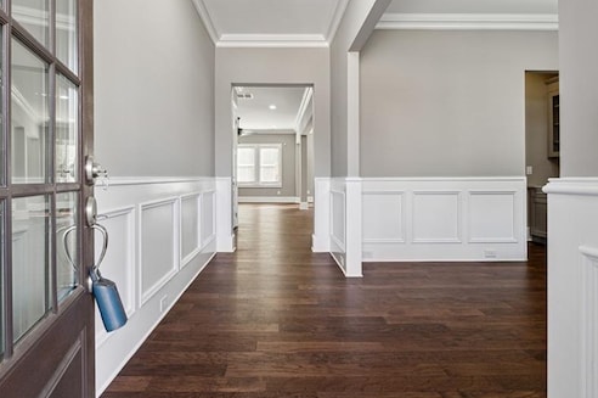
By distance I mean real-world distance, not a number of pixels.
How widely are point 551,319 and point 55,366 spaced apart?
3.84ft

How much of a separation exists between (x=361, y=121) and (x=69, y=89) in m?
3.19

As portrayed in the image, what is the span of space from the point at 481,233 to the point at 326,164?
71.0 inches

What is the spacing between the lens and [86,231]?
867 mm

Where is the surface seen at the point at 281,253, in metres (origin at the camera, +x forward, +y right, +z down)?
(4.09, -0.23, 0.64)

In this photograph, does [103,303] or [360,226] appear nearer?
[103,303]

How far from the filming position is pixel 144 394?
143cm

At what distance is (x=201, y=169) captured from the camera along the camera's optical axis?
3.35 metres

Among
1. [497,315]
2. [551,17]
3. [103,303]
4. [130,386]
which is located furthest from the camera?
[551,17]

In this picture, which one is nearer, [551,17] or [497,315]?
[497,315]

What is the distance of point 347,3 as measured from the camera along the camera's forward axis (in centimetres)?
304

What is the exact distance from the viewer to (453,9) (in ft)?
11.5

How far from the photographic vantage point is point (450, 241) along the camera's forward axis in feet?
12.5

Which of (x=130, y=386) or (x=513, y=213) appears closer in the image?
(x=130, y=386)

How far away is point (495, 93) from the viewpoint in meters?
3.78

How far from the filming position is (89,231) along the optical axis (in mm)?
879

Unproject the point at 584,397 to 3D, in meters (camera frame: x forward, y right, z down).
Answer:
(0.83, 0.61, 0.42)

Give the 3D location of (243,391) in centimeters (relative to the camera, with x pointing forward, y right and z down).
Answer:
(150, -24, 82)

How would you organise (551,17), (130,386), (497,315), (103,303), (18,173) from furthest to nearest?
1. (551,17)
2. (497,315)
3. (130,386)
4. (103,303)
5. (18,173)

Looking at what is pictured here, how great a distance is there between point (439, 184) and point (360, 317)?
2.02m

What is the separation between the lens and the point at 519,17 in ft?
12.1

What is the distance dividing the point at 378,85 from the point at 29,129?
138 inches

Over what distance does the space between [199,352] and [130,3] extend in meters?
1.83
